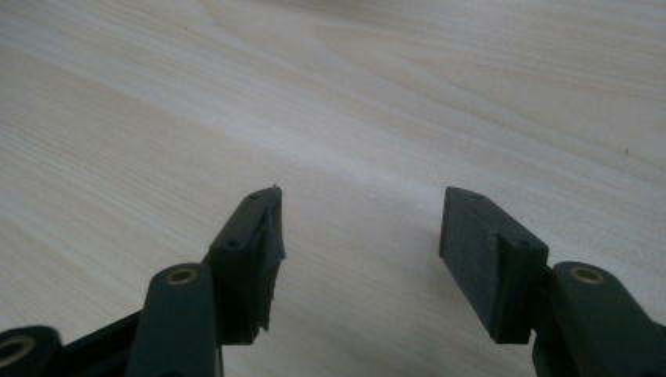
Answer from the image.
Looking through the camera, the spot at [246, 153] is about 152 mm away.
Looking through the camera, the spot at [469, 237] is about 84 mm away.
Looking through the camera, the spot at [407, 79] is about 147 mm away.
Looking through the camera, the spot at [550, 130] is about 130 mm away.
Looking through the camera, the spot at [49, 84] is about 188 mm away.
